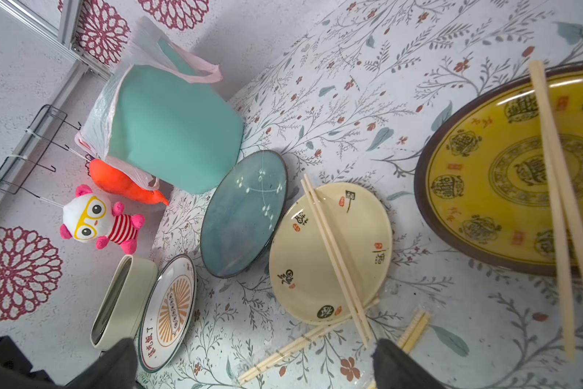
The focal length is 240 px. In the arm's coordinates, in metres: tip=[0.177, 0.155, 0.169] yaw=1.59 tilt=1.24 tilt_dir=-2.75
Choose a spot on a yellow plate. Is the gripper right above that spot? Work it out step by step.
Yellow plate: pixel (303, 278)
Where the gripper would land: (414, 379)
Offset right in the picture ≈ -0.087 m
Offset up in the picture ≈ 0.099 m
Picture right, in the arm's axes = (cos(yaw), sin(yaw)) = (cos(1.59), sin(1.59)) = (-0.019, 1.000)
Picture up, in the arm's axes = (-sin(yaw), cos(yaw)) = (-1.000, -0.019)
Move = offset right * picture right + offset up * picture up = -0.087 * (-0.019, 1.000) + 0.099 * (-1.000, -0.019) = (-0.097, -0.089) m
Goal = tip + move = (0.177, 0.155) + (-0.097, -0.089) = (0.080, 0.066) m
Length of the move = sqrt((-0.097)^2 + (-0.089)^2) = 0.132 m
Lined up (within 0.02 m)? 0.132 >= 0.02, so no
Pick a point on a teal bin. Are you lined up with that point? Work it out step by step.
Teal bin: pixel (176, 131)
Where the gripper would land: (414, 379)
Offset right in the picture ≈ -0.232 m
Offset up in the picture ≈ 0.361 m
Picture right, in the arm's axes = (cos(yaw), sin(yaw)) = (cos(1.59), sin(1.59)) = (-0.019, 1.000)
Picture up, in the arm's axes = (-sin(yaw), cos(yaw)) = (-1.000, -0.019)
Move = offset right * picture right + offset up * picture up = -0.232 * (-0.019, 1.000) + 0.361 * (-1.000, -0.019) = (-0.357, -0.239) m
Goal = tip + move = (0.177, 0.155) + (-0.357, -0.239) = (-0.180, -0.084) m
Length of the move = sqrt((-0.357)^2 + (-0.239)^2) = 0.430 m
Lined up (within 0.02 m)? 0.430 >= 0.02, so no
